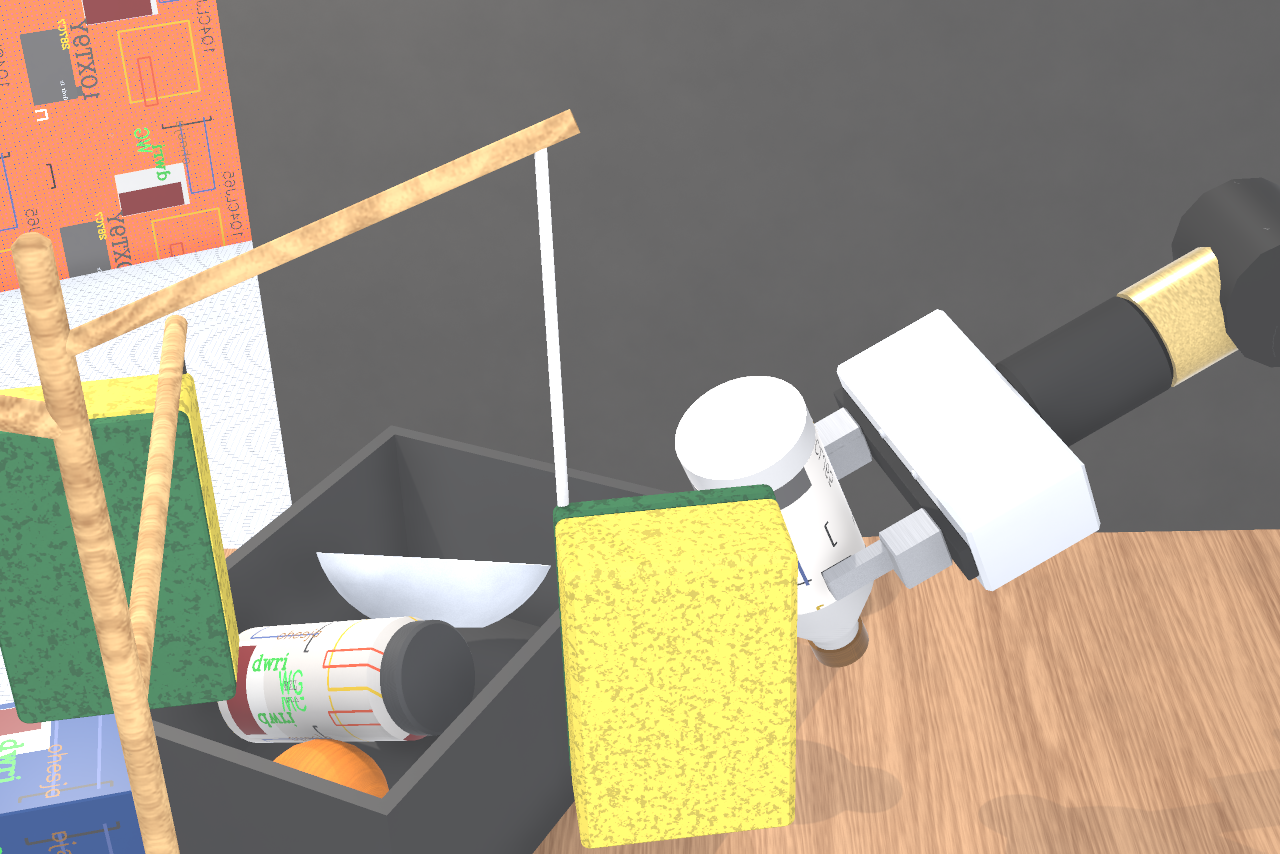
Q: distance between the jar at pixel column 350, row 681 and the bottle at pixel column 805, row 487? Measure in centimetres.
In the real scene, the jar at pixel column 350, row 681 and the bottle at pixel column 805, row 487 are separated by 26.0 cm, point to point.
I want the depth gap: how far behind the sponge at pixel column 678, row 663 is the jar at pixel column 350, row 681? Measure in centimetres.
The jar at pixel column 350, row 681 sits deeper in the scene than the sponge at pixel column 678, row 663, by 48.4 cm.
Of the bottle at pixel column 805, row 487 and point column 913, row 628, which lies nearer to the camera?
Of the two, the bottle at pixel column 805, row 487 and point column 913, row 628, the one nearest the camera is the bottle at pixel column 805, row 487.
How far from the camera would you say point column 747, row 22 is? Measure in centimetres.
The depth of point column 747, row 22 is 132.3 cm.
Quick one: depth of point column 287, row 95? Measure in centimetres.
The distance between the lens and point column 287, row 95 is 135.7 cm.
distance from camera to point column 124, row 15? Measure in centimetres.
The distance from the camera to point column 124, row 15 is 338.1 cm.
What distance separates point column 747, row 22 from the sponge at pixel column 678, row 663? Measure in centimetres.
The distance from point column 747, row 22 to the sponge at pixel column 678, row 663 is 95.3 cm.
